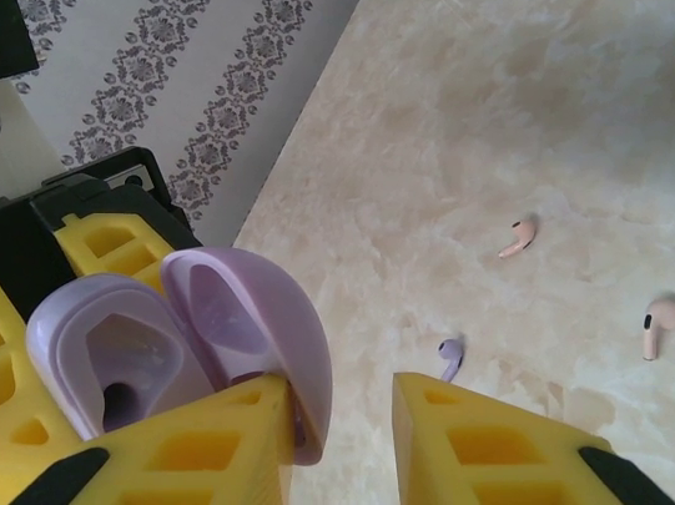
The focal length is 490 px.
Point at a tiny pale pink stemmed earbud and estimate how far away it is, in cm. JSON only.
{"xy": [524, 230], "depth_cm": 33.7}
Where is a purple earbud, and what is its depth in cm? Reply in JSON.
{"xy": [452, 348], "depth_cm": 34.5}
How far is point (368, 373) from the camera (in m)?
0.407
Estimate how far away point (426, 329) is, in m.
0.379
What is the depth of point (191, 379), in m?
0.090
